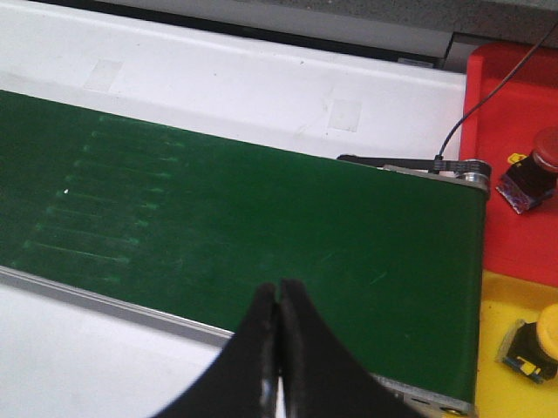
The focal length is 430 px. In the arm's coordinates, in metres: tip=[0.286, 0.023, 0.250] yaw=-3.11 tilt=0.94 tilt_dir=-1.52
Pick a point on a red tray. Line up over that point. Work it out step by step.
Red tray: pixel (513, 156)
Going straight down, the gripper lands at: (293, 405)
Gap right in the image ≈ 0.194 m
Gap up in the image ≈ 0.196 m
Image right, in the arm's axes = (cos(yaw), sin(yaw)) = (cos(-3.11), sin(-3.11)) = (-1.000, -0.032)
Image up, in the arm's axes = (-sin(yaw), cos(yaw)) = (0.032, -1.000)
Move = gap right * image right + gap up * image up = 0.194 * (-1.000, -0.032) + 0.196 * (0.032, -1.000) = (-0.188, -0.202) m
New position = tip + move = (0.286, 0.023) + (-0.188, -0.202) = (0.098, -0.179) m
Length of the move = sqrt((-0.188)^2 + (-0.202)^2) = 0.276 m
Lined up before the move (within 0.02 m)? 0.276 >= 0.02, so no
